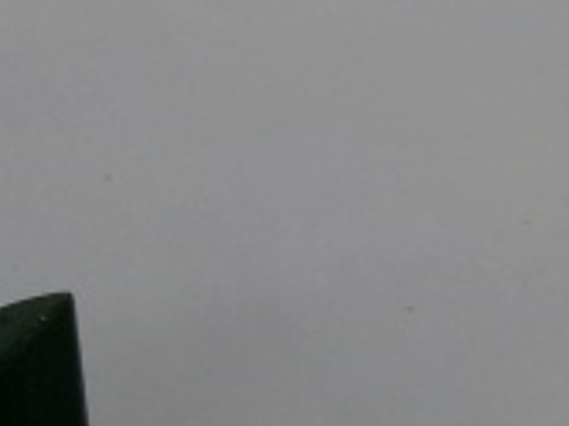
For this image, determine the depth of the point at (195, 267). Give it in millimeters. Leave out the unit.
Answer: 232
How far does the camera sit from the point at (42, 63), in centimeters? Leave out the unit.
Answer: 31.9
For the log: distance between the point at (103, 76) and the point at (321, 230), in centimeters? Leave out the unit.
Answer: 12.3
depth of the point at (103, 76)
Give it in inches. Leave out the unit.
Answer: 12.3
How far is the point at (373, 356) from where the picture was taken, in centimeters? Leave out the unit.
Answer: 20.9
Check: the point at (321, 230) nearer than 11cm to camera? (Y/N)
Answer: N
